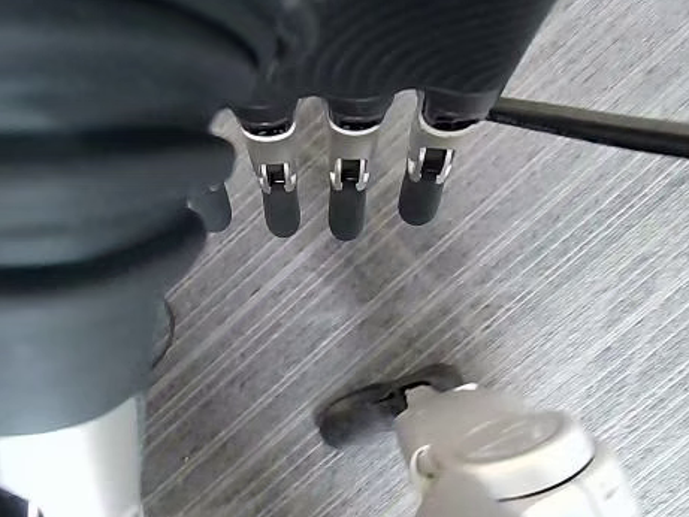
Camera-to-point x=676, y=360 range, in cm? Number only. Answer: 60.1
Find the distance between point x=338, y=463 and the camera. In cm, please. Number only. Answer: 59.9
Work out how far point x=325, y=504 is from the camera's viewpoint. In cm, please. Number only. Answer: 59.9
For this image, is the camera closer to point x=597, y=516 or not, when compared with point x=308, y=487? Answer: yes
